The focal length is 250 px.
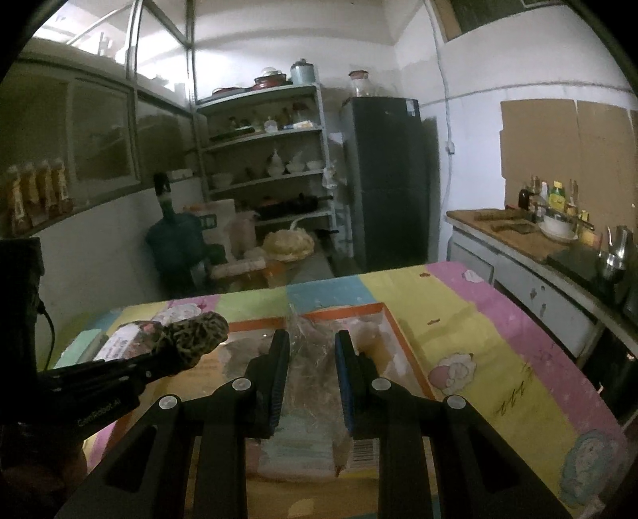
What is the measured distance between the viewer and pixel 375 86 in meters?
1.80

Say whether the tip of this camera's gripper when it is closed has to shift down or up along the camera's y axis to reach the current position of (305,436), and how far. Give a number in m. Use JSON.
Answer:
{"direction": "down", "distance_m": 0.081}

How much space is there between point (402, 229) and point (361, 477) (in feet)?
6.47

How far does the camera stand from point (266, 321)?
294mm

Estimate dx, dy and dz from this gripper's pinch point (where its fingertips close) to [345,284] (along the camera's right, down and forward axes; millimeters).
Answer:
(52, -16, 288)

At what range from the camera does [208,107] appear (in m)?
1.51

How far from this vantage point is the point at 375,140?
1.55 metres

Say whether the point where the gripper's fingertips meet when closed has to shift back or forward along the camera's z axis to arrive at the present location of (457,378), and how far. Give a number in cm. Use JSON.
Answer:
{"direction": "forward", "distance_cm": 7.3}

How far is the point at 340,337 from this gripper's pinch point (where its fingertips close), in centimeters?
2.1

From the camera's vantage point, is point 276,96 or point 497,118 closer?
point 497,118

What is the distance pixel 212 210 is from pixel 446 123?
69.87 inches

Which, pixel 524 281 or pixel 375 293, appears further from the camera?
pixel 524 281

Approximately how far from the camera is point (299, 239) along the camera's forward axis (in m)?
1.24

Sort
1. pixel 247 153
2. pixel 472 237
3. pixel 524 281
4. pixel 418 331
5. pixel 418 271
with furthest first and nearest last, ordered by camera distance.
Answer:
pixel 247 153
pixel 472 237
pixel 524 281
pixel 418 271
pixel 418 331

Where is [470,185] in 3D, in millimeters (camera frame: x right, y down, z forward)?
(1110, -619, 1407)

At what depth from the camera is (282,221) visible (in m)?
1.98

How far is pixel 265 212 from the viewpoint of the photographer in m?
1.90

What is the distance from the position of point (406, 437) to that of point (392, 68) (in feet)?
9.09

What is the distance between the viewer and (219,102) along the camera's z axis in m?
1.48

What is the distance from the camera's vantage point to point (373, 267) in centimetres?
200.7

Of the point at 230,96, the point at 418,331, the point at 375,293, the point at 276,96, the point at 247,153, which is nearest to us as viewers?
the point at 418,331

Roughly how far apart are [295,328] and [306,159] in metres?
2.01

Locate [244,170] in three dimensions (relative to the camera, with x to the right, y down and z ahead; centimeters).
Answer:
(-59.8, -87.5, 191.4)

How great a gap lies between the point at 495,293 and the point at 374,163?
156.4 centimetres

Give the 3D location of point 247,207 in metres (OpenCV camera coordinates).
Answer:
(-0.562, -0.549, 1.953)

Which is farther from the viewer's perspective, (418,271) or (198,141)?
(198,141)

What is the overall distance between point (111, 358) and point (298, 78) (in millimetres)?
2055
